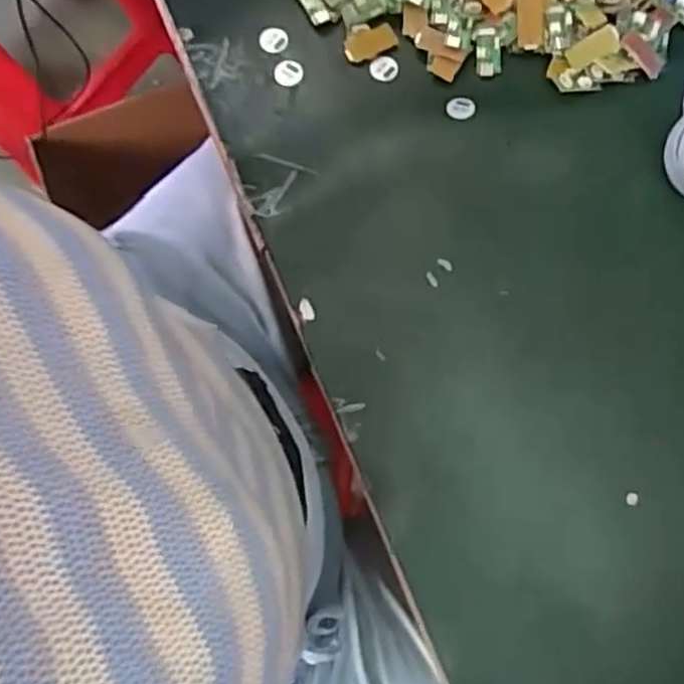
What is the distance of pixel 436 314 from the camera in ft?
1.258

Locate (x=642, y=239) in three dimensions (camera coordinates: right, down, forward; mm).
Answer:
(173, -59, 375)

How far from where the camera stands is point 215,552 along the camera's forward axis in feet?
0.806

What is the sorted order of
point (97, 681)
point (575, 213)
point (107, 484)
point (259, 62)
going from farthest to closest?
point (259, 62)
point (575, 213)
point (107, 484)
point (97, 681)

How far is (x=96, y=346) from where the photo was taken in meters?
0.259

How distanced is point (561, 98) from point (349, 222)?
0.148 meters

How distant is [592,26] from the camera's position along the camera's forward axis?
384mm

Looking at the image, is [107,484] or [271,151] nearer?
[107,484]

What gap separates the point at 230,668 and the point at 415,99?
0.311 meters

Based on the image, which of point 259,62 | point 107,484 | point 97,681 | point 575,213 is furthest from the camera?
point 259,62

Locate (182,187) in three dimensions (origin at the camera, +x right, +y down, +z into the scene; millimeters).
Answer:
(-128, -130, 590)

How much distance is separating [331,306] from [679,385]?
20.6 cm

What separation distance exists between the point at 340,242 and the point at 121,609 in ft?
0.725

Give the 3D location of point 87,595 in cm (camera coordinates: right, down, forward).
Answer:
(-7.0, 7.1, 21.7)

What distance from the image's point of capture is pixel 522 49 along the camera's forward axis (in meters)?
0.401

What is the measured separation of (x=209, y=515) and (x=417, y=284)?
0.602ft

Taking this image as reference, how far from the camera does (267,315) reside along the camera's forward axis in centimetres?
56.8

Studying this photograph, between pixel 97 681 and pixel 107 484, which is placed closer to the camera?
pixel 97 681

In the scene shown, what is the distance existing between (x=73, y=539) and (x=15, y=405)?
0.148ft

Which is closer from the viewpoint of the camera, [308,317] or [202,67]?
[308,317]

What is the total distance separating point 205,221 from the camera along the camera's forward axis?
0.576 meters

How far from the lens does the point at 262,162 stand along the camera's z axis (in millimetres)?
401

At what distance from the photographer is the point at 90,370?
254mm
